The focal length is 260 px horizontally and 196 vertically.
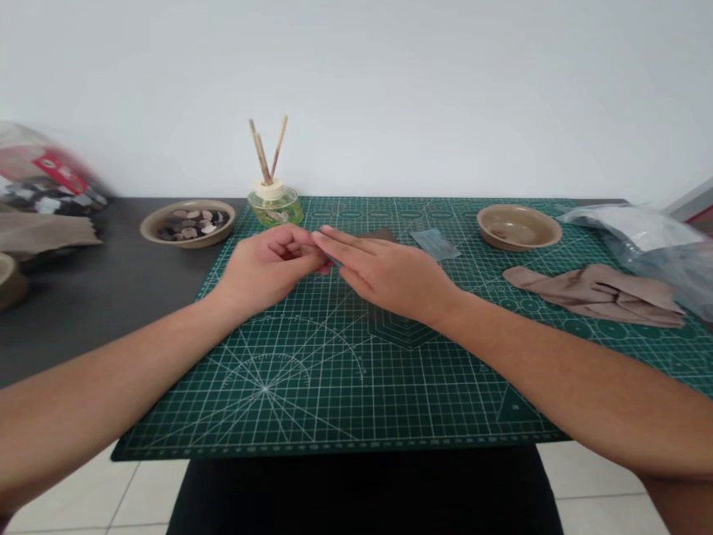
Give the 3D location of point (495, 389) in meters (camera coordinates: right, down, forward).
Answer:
(0.133, 0.154, 0.239)

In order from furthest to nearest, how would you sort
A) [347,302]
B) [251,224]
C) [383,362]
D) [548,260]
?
[251,224] > [548,260] > [347,302] > [383,362]

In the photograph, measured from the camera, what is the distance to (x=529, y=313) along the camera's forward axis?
0.291m

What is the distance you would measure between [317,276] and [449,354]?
19.5 centimetres

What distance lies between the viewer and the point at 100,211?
45.2cm

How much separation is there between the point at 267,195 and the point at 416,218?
0.229m

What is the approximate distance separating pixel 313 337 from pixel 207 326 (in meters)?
0.101

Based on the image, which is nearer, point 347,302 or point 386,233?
point 347,302

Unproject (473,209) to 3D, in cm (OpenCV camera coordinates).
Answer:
(20.6, -13.5, 43.3)

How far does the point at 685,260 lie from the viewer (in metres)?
0.307

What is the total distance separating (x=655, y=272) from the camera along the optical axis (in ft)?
0.992

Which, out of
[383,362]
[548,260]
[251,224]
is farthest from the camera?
[251,224]

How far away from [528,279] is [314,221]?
32.9cm

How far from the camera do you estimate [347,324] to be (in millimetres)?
292

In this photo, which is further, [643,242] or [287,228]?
[643,242]

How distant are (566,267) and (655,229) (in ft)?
0.419

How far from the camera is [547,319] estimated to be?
0.285 meters

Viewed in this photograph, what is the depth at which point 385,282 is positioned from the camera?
212 millimetres

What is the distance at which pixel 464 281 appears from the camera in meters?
0.329

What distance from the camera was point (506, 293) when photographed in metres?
0.313

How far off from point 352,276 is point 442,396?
172 millimetres

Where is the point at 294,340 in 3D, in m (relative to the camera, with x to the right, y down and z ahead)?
(-0.065, 0.102, 0.282)
